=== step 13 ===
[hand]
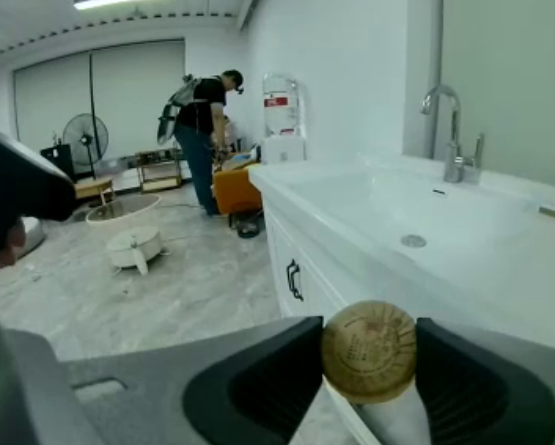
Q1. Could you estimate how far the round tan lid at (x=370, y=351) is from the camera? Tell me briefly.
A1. Somewhere near 8.7 centimetres.

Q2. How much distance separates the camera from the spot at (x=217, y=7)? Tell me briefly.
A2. Around 313.1 centimetres.

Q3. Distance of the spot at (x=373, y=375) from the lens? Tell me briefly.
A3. 8.5 centimetres from the camera.

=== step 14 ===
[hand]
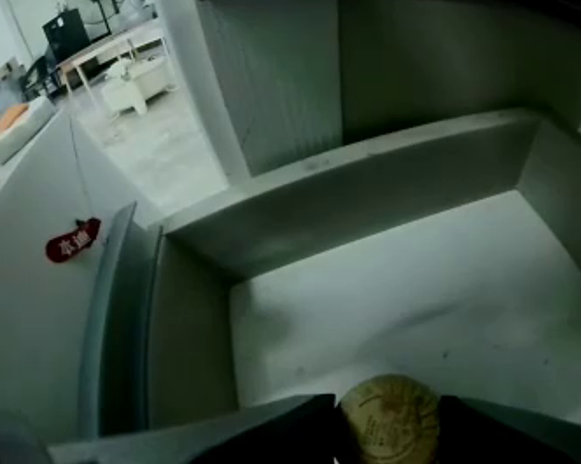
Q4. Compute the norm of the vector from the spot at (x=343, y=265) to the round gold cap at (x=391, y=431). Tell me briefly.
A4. Around 9.3 centimetres.

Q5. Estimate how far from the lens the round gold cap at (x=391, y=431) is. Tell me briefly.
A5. It's 7.5 centimetres away.

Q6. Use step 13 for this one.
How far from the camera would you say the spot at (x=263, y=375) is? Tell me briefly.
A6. Looks like 7.2 centimetres.

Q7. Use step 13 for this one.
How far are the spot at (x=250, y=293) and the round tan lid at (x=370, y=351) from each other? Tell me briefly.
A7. My estimate is 146.1 centimetres.

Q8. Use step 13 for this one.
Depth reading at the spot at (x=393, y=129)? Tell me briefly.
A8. 76.4 centimetres or so.

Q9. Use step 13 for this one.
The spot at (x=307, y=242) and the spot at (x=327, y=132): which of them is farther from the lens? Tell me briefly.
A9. Probably the spot at (x=327, y=132).

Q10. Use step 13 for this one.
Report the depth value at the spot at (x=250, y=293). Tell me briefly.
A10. 148.6 centimetres.

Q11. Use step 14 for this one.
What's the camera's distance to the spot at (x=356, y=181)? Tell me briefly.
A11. Estimated at 12.6 centimetres.

